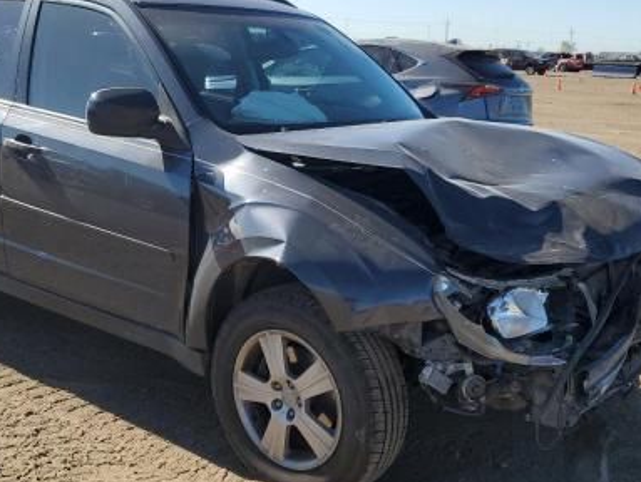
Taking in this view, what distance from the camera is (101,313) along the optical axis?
4.04 m

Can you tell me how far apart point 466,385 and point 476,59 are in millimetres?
6959

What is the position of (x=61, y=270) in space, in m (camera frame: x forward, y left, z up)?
(4.13, 1.23, -0.14)

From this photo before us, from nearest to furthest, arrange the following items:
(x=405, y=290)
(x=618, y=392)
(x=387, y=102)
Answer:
(x=405, y=290) → (x=618, y=392) → (x=387, y=102)

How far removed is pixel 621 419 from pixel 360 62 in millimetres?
2278

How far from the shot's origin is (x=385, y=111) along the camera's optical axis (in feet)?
14.8

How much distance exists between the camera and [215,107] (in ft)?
12.5

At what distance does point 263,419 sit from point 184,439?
0.53 metres

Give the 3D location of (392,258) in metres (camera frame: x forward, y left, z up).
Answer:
(3.11, -0.25, -0.06)

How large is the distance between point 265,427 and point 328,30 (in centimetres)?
247

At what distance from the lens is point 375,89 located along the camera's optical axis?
15.5 feet

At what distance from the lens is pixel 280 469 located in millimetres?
3497

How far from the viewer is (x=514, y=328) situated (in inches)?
120

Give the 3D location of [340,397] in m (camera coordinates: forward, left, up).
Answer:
(3.23, -0.07, -0.57)

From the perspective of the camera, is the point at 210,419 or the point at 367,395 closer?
the point at 367,395

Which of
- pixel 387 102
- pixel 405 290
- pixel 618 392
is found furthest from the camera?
pixel 387 102

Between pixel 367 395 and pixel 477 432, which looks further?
pixel 477 432

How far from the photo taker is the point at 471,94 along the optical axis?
915 centimetres

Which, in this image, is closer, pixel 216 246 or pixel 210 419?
pixel 216 246

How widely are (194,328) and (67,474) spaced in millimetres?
787

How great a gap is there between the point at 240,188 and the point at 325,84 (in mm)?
1251

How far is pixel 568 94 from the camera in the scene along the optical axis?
1368 inches

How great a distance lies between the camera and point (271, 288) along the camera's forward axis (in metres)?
3.47
